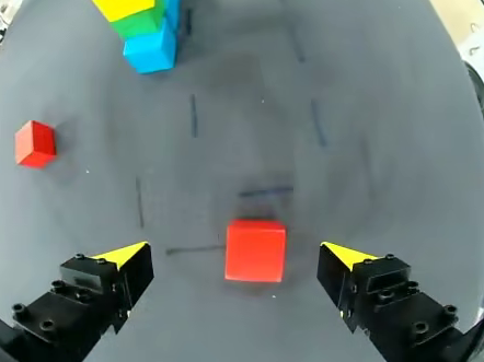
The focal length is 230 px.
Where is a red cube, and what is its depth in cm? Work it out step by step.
Position in the image: (254, 259)
Edges: (226, 249), (284, 252)
Apparent size = sqrt((284 - 226)^2 + (252 - 249)^2) = 58 px
Actual size: about 3.0 cm
Depth = focal length * actual size / apparent size = 230 * 3.0 / 58 = 11.9 cm
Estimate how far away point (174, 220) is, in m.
0.147
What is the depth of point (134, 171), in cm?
15.3
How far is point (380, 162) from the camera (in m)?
0.145
